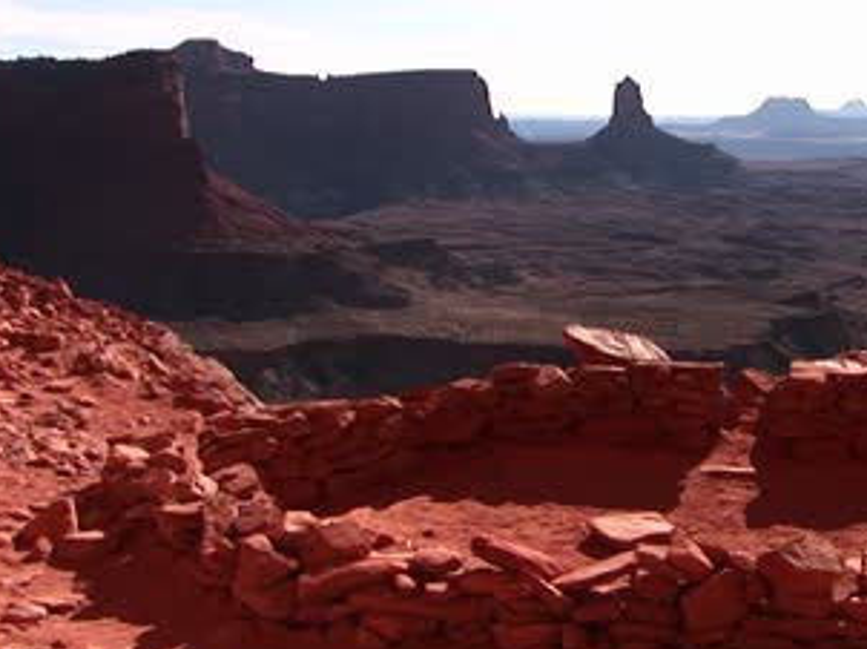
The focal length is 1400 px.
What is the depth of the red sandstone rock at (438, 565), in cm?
791.4
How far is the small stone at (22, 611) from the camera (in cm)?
825.0
